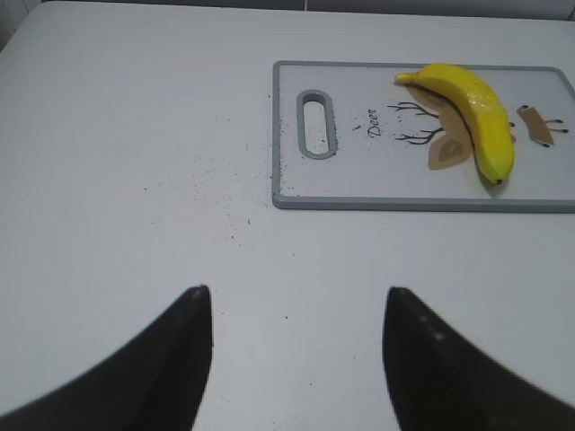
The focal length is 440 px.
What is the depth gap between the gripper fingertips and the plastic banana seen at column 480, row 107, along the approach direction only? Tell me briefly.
Still 36.1 cm.
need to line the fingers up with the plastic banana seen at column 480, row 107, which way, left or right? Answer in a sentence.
For the plastic banana seen at column 480, row 107, it's right.
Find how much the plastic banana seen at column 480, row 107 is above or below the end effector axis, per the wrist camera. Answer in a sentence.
That's 0.5 cm up, gripper frame.
